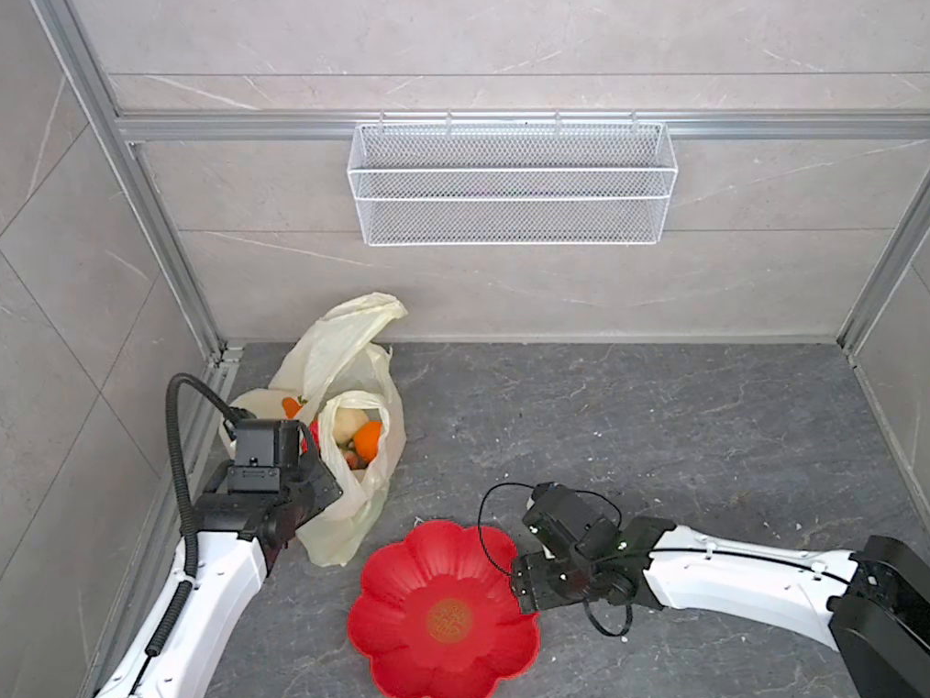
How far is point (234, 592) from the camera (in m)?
0.529
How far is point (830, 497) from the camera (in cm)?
103.3
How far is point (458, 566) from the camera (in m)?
0.943
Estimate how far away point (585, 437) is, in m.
1.098
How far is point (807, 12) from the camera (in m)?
0.836
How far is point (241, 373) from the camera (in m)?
1.193
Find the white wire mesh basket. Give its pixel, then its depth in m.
(401, 191), 0.899 m
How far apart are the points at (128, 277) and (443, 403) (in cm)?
52.2
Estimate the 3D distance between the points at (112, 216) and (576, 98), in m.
0.689
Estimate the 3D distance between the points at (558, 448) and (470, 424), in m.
0.153
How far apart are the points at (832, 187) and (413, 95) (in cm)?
64.4
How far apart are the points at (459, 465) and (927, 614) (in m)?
0.693
